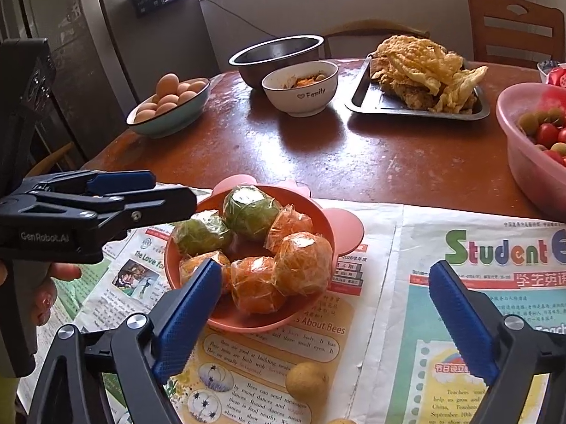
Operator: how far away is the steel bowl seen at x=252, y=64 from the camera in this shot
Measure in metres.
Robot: Roughly 0.44 m.
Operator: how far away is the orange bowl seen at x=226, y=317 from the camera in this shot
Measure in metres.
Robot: Roughly 0.18 m.
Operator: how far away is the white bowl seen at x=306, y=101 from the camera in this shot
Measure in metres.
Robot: Roughly 0.37 m.
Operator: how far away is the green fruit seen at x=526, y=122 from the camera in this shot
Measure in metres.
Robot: Roughly 0.26 m.
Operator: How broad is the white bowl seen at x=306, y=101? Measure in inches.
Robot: 4 in wide.
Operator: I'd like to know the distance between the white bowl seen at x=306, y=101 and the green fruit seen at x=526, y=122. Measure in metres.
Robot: Approximately 0.29 m.
